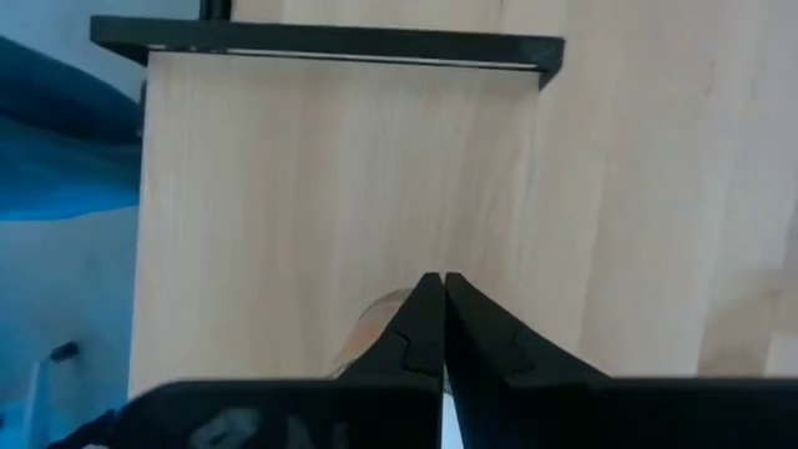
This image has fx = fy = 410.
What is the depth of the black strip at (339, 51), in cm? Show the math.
Physical size ~ 20.1 cm
Opposite edges: (91, 39), (561, 62)
Apparent size = sqrt((561 - 91)**2 + (62 - 39)**2) = 471 px
Distance = focal length * physical size / apparent size = 410 * 20.1 / 471 = 17.5 cm
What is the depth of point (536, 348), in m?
0.064
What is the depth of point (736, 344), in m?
0.318
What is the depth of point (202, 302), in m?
0.211
